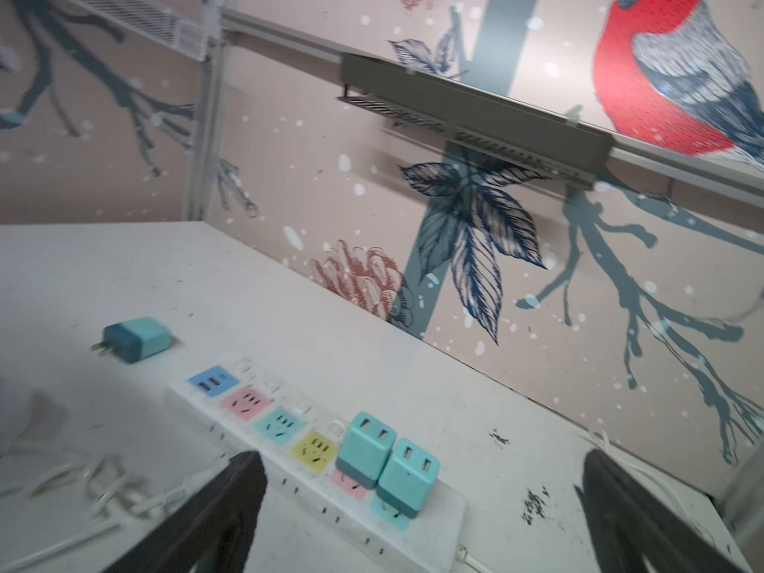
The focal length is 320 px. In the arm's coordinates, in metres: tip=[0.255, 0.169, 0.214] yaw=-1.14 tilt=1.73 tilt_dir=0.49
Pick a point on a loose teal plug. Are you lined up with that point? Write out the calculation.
Loose teal plug: at (139, 338)
Going straight down, the gripper lands: below the image
Offset right in the image ≈ -0.255 m
Offset up in the image ≈ 0.240 m
Image right, in the arm's axes = (cos(yaw), sin(yaw)) = (cos(-1.14), sin(-1.14)) = (0.418, -0.909)
Image up, in the arm's axes = (-sin(yaw), cos(yaw)) = (0.909, 0.418)
Move = offset right * image right + offset up * image up = -0.255 * (0.418, -0.909) + 0.240 * (0.909, 0.418) = (0.112, 0.332) m
Goal = tip + move = (0.255, 0.169) + (0.112, 0.332) = (0.367, 0.501) m
Distance to move = sqrt(0.112^2 + 0.332^2) = 0.350 m
Lined up (within 0.02 m)? 0.350 >= 0.02, so no
